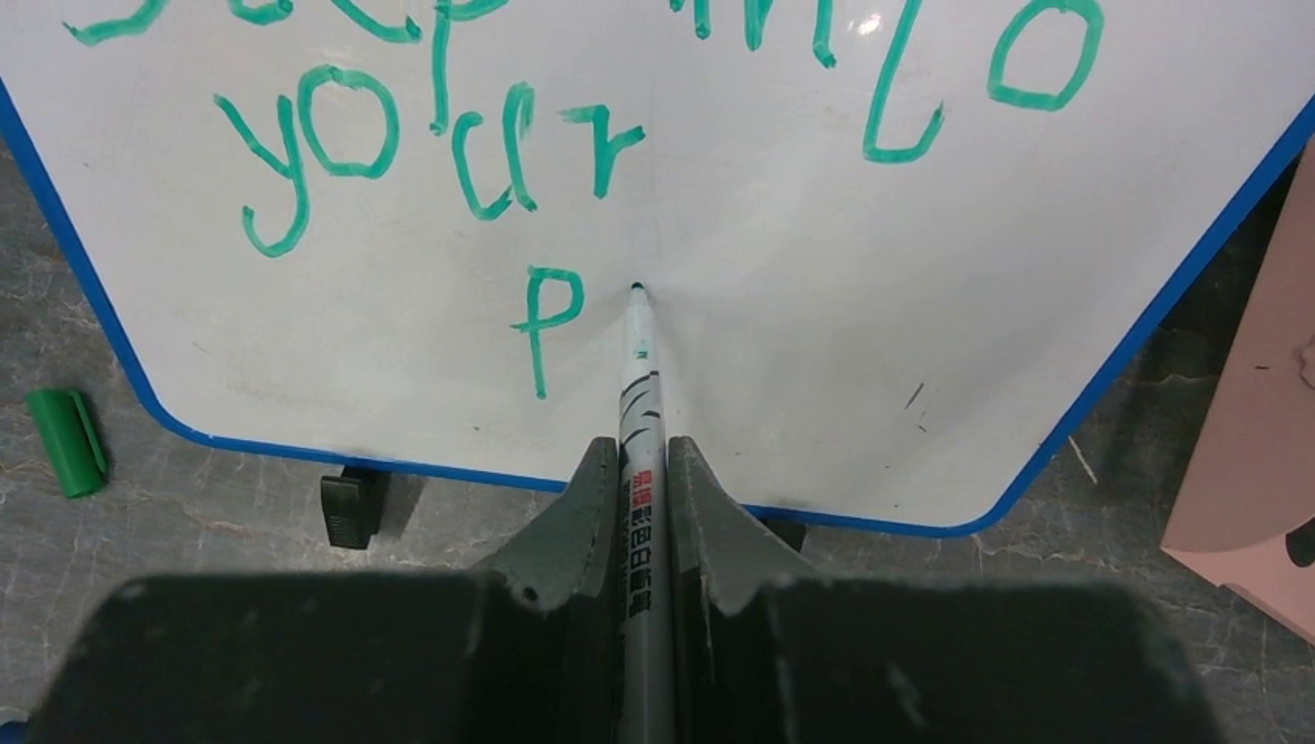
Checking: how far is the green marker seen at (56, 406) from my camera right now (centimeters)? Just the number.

24.2

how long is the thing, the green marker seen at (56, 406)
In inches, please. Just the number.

1.6

